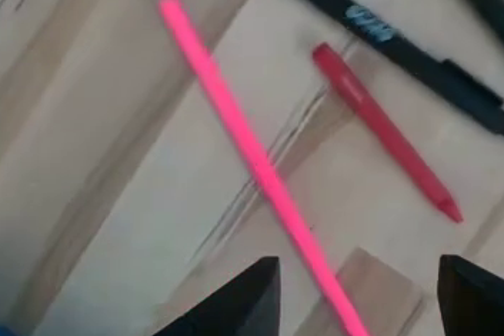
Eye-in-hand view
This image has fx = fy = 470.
<question>If objects are stored in an array ordered by image column, with index 0 at the left, which gets the last index: the red crayon located at <346, 82> or the pink pencil located at <172, 9>?</question>
<answer>the red crayon</answer>
<question>To crop this photo so the red crayon located at <346, 82> is cut out but the pink pencil located at <172, 9> stays in, which side should be trimmed: left or right?</question>
<answer>right</answer>
<question>Turn the image upside down: which of the red crayon located at <346, 82> or the pink pencil located at <172, 9> would now appear lower?</question>
<answer>the pink pencil</answer>
